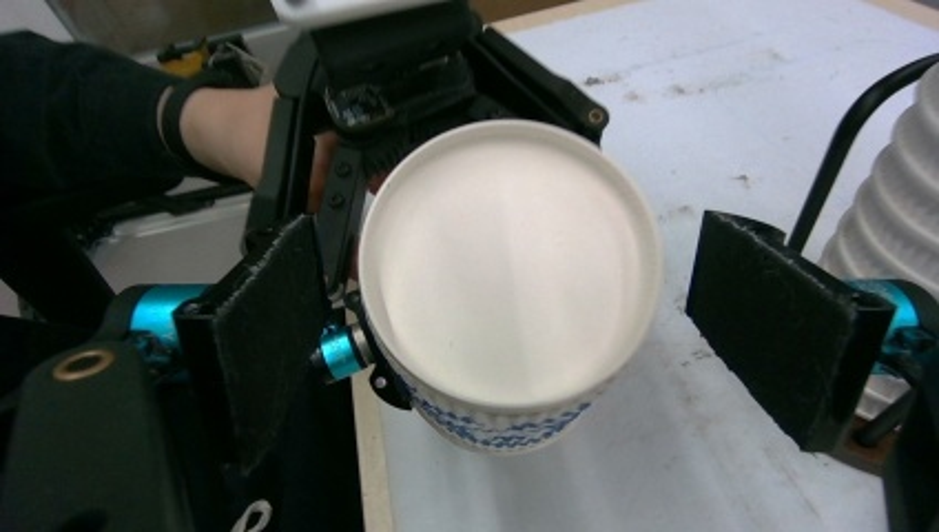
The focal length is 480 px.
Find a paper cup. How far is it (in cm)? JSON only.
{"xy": [510, 249], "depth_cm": 9.2}
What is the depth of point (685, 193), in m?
0.317
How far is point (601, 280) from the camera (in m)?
0.089
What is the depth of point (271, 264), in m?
0.084
